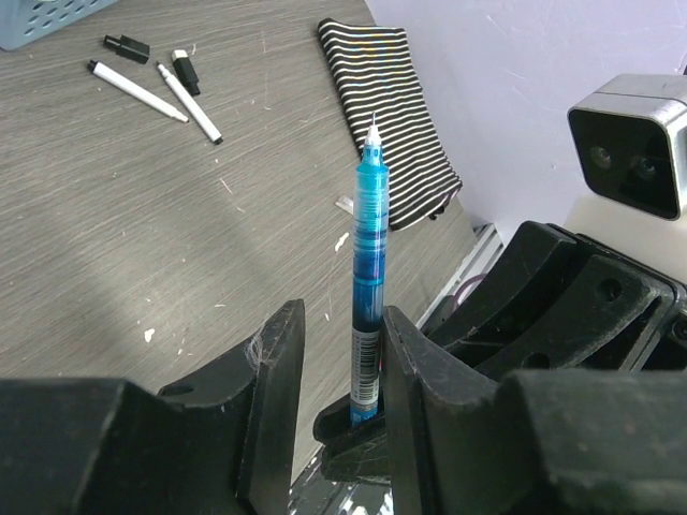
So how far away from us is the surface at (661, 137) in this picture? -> 12.9 cm
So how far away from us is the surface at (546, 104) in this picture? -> 60.0 cm
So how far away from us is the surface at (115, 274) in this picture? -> 31.9 cm
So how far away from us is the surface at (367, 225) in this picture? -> 11.6 cm
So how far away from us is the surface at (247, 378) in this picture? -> 8.4 cm
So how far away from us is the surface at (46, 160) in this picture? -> 30.1 cm
